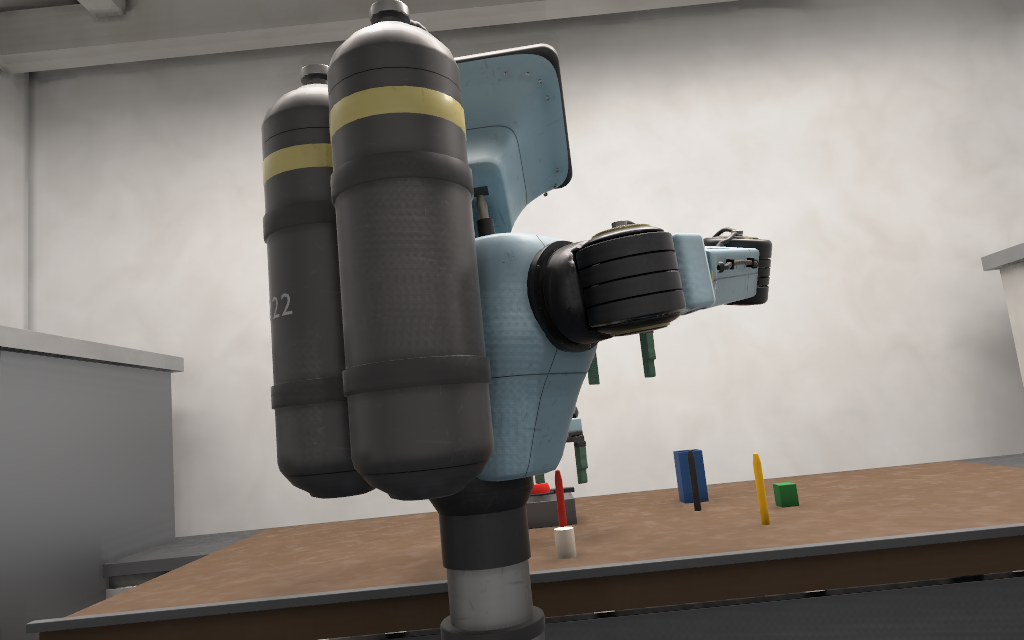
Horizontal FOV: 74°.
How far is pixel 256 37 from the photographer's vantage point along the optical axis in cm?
365.0

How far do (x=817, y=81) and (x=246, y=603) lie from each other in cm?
393.3

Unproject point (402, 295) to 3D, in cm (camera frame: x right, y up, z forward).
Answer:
(-10.1, 2.3, 63.1)

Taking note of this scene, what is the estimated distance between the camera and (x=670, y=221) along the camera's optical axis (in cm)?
374.5

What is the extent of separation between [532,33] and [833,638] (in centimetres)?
357.9

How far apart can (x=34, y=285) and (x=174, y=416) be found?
3.583ft

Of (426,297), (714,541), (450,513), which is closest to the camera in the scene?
(426,297)

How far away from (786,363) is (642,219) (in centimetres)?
108.5

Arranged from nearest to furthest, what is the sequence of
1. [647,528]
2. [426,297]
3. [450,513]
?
[426,297]
[450,513]
[647,528]

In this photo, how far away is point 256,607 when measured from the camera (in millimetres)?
1069

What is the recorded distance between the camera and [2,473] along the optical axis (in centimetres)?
222.8

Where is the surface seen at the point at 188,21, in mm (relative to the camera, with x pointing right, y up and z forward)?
(-1703, 1571, 3594)

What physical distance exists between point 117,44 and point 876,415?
4.436 m

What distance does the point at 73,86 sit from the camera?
12.855ft

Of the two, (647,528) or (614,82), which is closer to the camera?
(647,528)

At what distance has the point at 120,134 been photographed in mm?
3872

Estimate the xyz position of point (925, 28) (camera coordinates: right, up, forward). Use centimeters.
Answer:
(235.0, 165.7, 388.0)

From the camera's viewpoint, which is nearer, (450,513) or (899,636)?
(450,513)

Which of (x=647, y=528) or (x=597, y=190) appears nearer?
(x=647, y=528)

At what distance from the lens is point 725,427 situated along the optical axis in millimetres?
3582

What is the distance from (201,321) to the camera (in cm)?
371.0

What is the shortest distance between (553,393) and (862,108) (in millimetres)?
3816

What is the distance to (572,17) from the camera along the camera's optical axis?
12.882 feet
